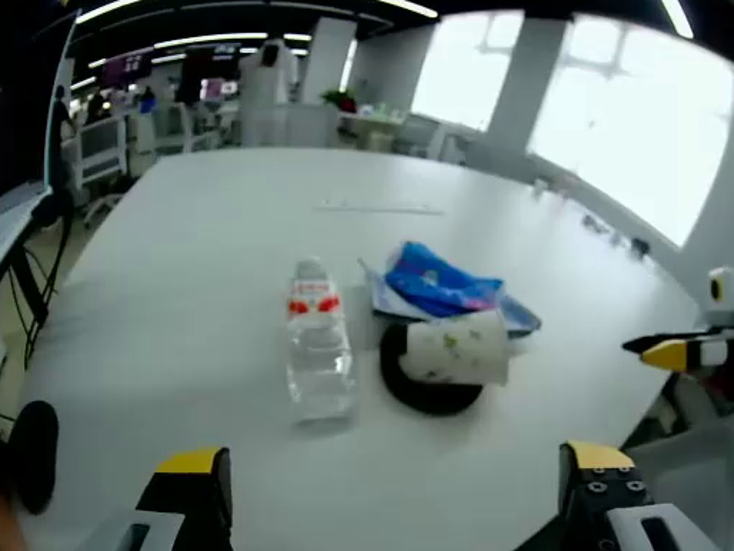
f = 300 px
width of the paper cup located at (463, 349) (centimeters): 5.4
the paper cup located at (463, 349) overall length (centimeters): 8.2
